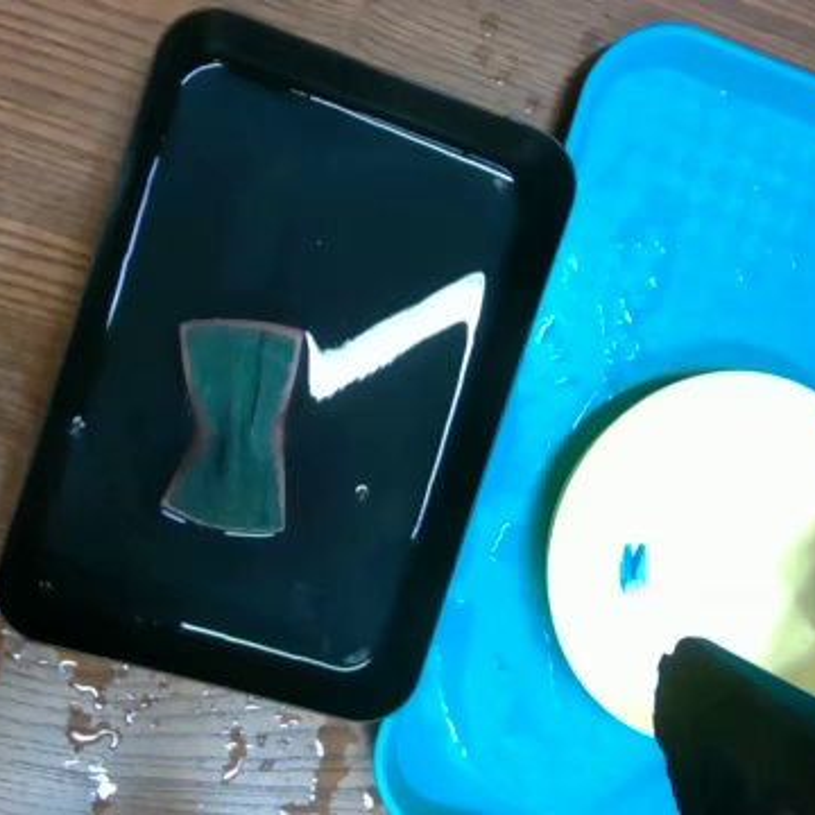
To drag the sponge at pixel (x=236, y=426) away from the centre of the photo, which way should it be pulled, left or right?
Left

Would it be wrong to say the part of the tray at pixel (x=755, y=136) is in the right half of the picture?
No

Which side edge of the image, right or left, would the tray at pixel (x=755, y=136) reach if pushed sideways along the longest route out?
Left

